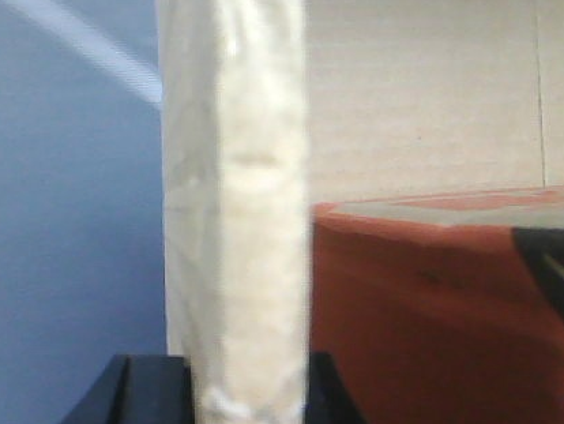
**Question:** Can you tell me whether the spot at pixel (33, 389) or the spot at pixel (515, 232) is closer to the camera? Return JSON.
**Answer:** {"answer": "spot at pixel (515, 232)"}

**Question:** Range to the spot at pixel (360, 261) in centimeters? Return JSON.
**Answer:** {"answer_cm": 17.6}

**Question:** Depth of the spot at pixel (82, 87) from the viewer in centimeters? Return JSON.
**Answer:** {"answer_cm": 69.3}

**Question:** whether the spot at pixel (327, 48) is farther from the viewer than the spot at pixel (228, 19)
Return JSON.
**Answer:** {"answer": true}

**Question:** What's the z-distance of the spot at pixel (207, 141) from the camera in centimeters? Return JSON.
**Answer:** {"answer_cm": 8.6}

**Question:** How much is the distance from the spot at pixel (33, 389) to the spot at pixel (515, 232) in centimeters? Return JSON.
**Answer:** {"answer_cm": 45.1}

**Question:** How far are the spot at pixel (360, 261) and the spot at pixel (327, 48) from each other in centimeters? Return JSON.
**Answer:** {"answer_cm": 13.3}

